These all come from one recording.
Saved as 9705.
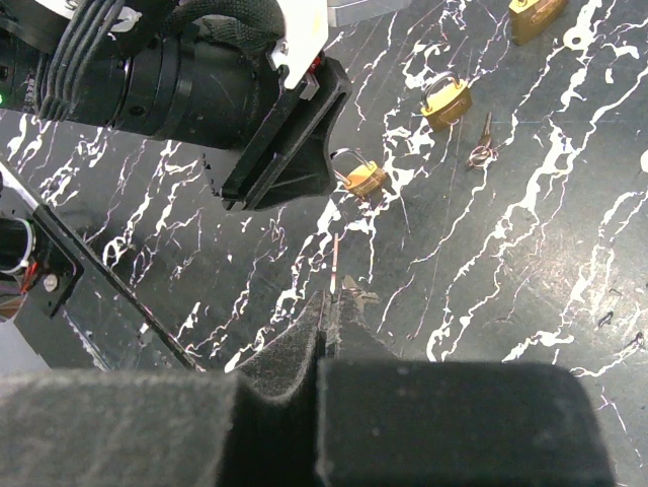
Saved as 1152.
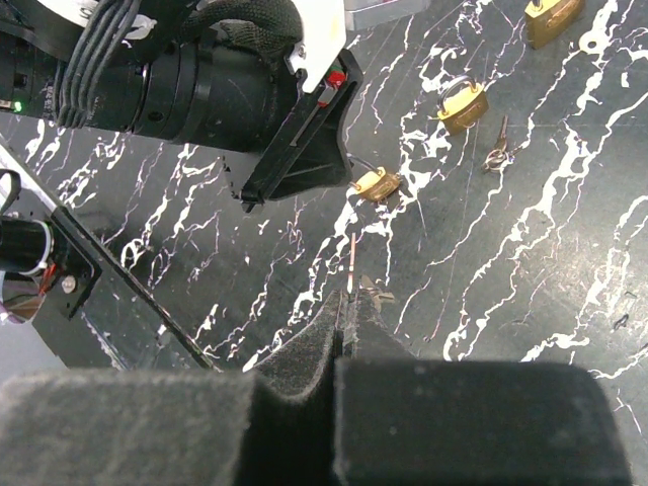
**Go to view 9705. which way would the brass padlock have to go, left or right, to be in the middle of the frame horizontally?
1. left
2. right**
1.

